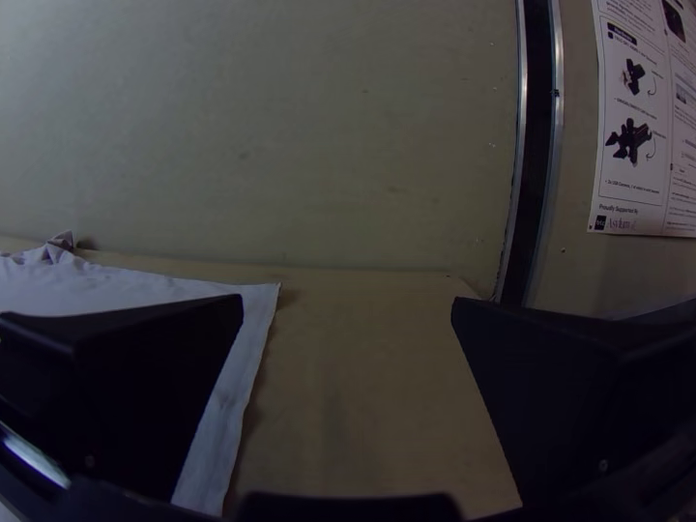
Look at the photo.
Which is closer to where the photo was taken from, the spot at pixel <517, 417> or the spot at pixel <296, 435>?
The spot at pixel <517, 417>
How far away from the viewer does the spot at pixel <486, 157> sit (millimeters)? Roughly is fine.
About 542 mm
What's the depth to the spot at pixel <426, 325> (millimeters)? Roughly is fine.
About 403 mm
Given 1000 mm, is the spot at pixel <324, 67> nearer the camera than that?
Yes
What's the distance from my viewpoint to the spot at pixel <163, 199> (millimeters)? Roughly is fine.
About 529 mm
